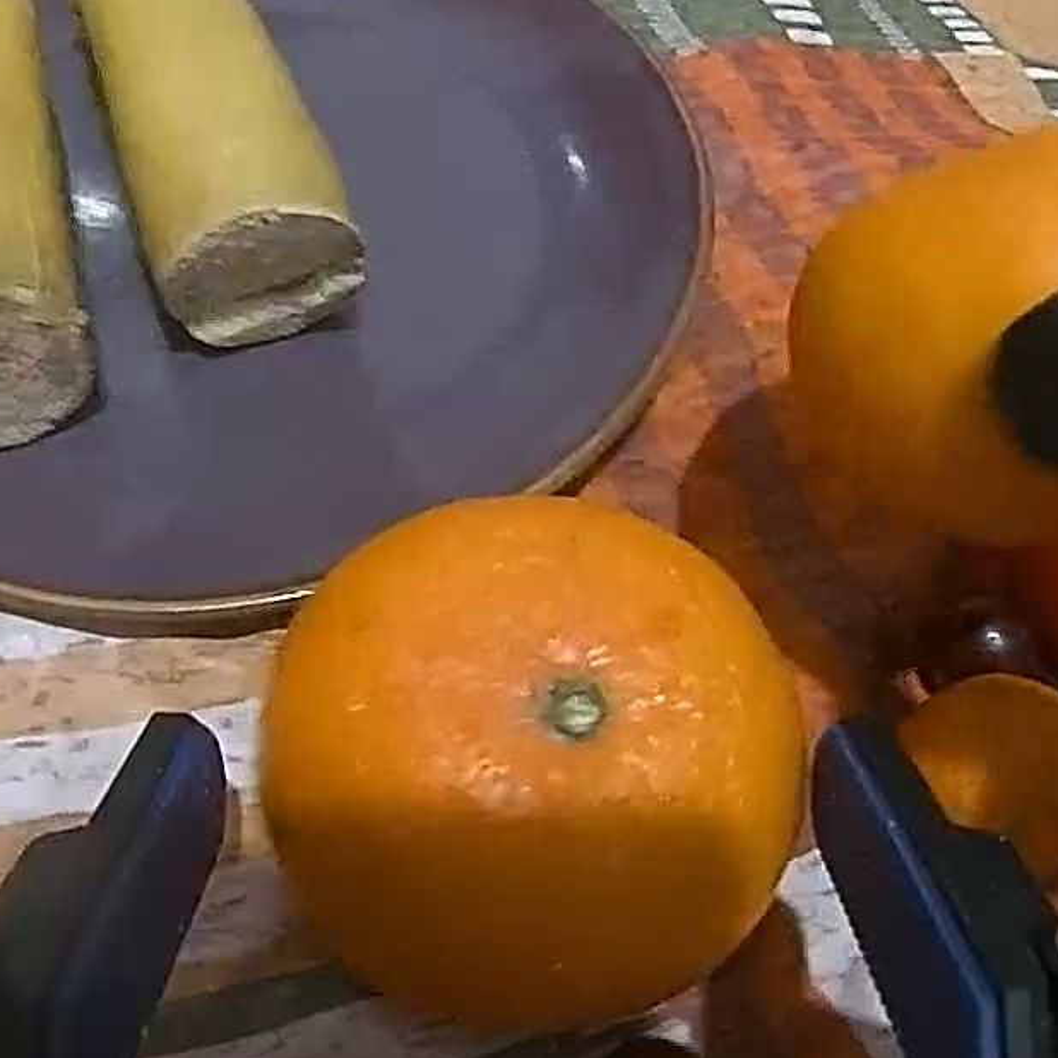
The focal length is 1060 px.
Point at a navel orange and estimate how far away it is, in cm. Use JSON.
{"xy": [536, 738], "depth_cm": 10.3}
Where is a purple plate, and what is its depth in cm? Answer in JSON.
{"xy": [504, 177], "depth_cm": 21.0}
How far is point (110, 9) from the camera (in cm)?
18.9
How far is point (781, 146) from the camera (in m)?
0.228
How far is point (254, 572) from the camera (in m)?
0.148
